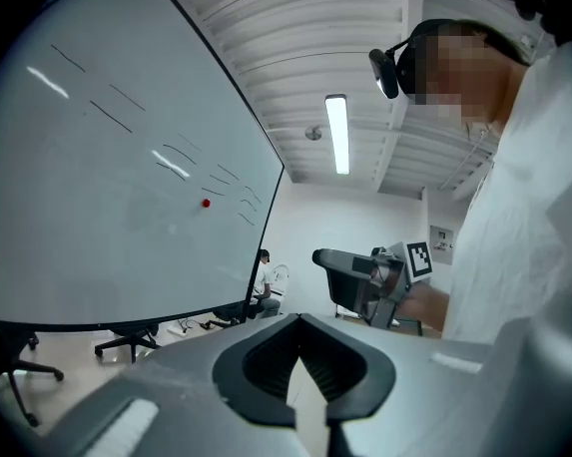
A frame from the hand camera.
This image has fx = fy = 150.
Can you tell how far the spot at pixel <311, 291> is from the camera?
1: 4.33 m
2: 2.42 m
3: 1.35 m
4: 0.76 m
Answer: 2
distance from camera to the spot at pixel <265, 97>?
1: 3.25 m
2: 1.60 m
3: 0.79 m
Answer: 2
Between the spot at pixel <260, 212> and the spot at pixel <366, 297>, which is at greater depth?
1: the spot at pixel <260, 212>
2: the spot at pixel <366, 297>
Answer: 1
Given 1.3 m, is the spot at pixel <319, 190> nearer the camera than that?
1: Yes
2: No
Answer: 2
Find the depth of the spot at pixel <302, 299>.
1: 1.44 m
2: 2.41 m
Answer: 2
So how far away from us is the spot at pixel <327, 130> in this picture?
1: 0.96 m
2: 1.89 m
Answer: 2
